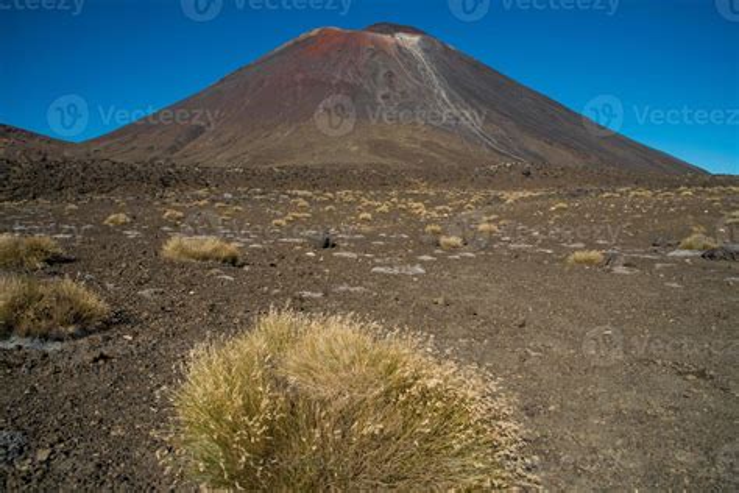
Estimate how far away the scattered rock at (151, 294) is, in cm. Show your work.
Endpoints: (137, 293), (163, 293)
Actual size ≈ 33.4 cm
Size in the image = 163 - 137 = 26 px
Focal length ≈ 510 px
Depth = focal length · actual size / size in the image = 510 · 33.4 / 26 = 655.2 cm
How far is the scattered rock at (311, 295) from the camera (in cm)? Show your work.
Endpoints: (297, 294), (323, 295)
Actual size ≈ 36.0 cm
Size in the image = √((323 - 297)² + (295 - 294)²) = 26 px
Depth = focal length · actual size / size in the image = 510 · 36.0 / 26 = 706.2 cm
